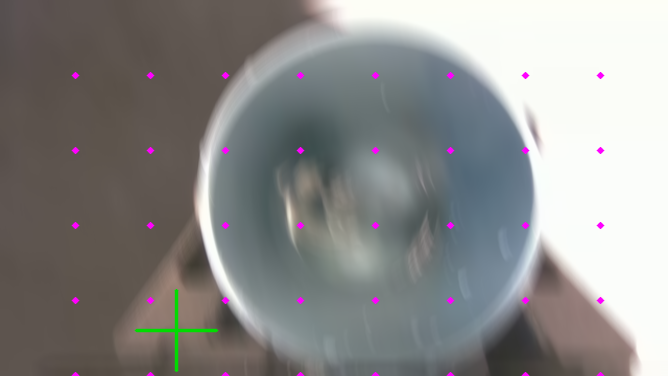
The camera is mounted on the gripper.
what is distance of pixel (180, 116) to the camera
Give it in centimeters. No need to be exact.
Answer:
34 cm
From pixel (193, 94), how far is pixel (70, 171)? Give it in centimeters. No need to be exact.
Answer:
13 cm
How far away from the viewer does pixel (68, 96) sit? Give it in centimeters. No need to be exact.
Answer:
32 cm
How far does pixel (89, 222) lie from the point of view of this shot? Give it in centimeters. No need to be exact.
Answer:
30 cm
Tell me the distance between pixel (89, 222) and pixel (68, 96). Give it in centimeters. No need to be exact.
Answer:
12 cm
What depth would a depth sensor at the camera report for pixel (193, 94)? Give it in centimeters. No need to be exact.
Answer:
35 cm
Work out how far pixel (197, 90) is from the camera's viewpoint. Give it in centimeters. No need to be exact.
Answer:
35 cm
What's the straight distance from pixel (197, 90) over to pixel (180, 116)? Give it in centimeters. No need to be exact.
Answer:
3 cm
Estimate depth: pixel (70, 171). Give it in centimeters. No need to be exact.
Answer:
31 cm
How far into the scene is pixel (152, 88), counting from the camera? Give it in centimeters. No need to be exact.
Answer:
34 cm
